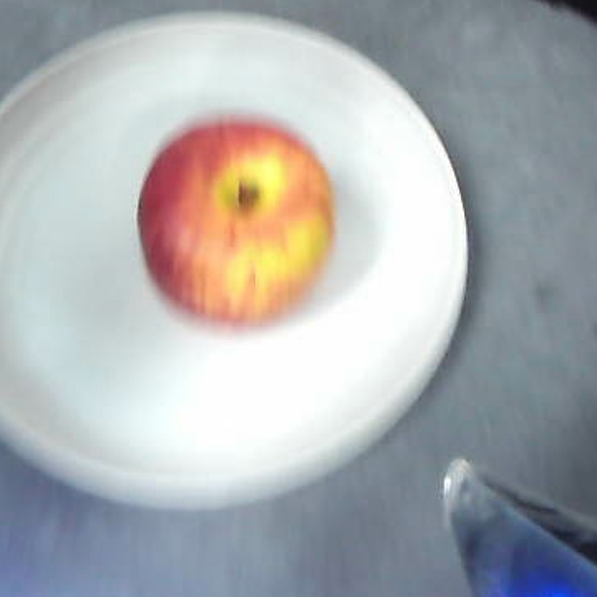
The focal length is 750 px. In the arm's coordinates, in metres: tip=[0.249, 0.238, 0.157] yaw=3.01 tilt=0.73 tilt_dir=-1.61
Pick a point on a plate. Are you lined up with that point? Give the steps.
Plate: pixel (146, 405)
Where the gripper would land if lowered vertically: (223, 551)
Gap right in the image ~ -0.029 m
Gap up in the image ~ 0.054 m
Image right, in the arm's axes = (cos(yaw), sin(yaw)) = (cos(3.01), sin(3.01)) = (-0.991, 0.131)
Image up, in the arm's axes = (-sin(yaw), cos(yaw)) = (-0.131, -0.991)
Move = gap right * image right + gap up * image up = -0.029 * (-0.991, 0.131) + 0.054 * (-0.131, -0.991) = (0.022, -0.057) m
New position = tip + move = (0.249, 0.238) + (0.022, -0.057) = (0.271, 0.181) m
Distance to move = sqrt(0.022**2 + (-0.057)**2) = 0.061 m
Lined up (within 0.02 m)? 0.061 >= 0.02, so no
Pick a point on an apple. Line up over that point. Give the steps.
Apple: pixel (236, 203)
Where the gripper would land if lowered vertically: (223, 551)
Gap right in the image ~ 0.007 m
Gap up in the image ~ 0.102 m
Image right, in the arm's axes = (cos(yaw), sin(yaw)) = (cos(3.01), sin(3.01)) = (-0.991, 0.131)
Image up, in the arm's axes = (-sin(yaw), cos(yaw)) = (-0.131, -0.991)
Move = gap right * image right + gap up * image up = 0.007 * (-0.991, 0.131) + 0.102 * (-0.131, -0.991) = (-0.020, -0.100) m
New position = tip + move = (0.249, 0.238) + (-0.020, -0.100) = (0.229, 0.138) m
Distance to move = sqrt((-0.020)**2 + (-0.100)**2) = 0.102 m
Lined up to begin with (within 0.02 m)? 0.102 >= 0.02, so no
